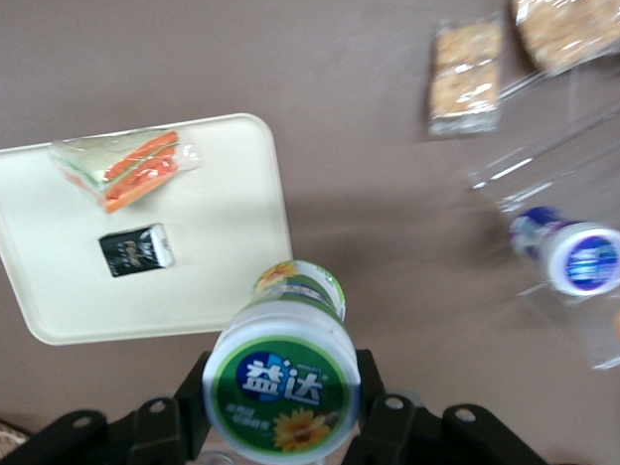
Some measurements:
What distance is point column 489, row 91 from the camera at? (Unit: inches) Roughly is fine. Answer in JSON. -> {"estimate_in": 14}
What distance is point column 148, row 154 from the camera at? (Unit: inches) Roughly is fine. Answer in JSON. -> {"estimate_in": 16}
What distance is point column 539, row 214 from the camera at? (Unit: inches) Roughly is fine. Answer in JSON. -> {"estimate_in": 13}
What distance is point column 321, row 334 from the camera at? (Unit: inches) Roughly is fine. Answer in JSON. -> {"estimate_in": 5}
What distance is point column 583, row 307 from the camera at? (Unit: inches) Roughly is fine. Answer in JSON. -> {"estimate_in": 19}
